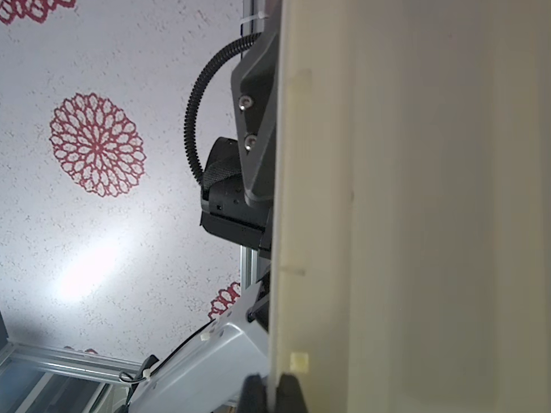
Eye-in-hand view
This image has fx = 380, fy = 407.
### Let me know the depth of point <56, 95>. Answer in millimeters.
Roughly 604 millimeters.

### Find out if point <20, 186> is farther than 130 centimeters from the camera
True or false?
False.

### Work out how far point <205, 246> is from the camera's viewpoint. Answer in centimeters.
About 68.5 centimeters from the camera.

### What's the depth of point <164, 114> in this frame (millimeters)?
I'd estimate 589 millimeters.

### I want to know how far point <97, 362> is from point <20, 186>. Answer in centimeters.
I'd say 39.9 centimeters.

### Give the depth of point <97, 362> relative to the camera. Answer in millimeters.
I'd estimate 856 millimeters.

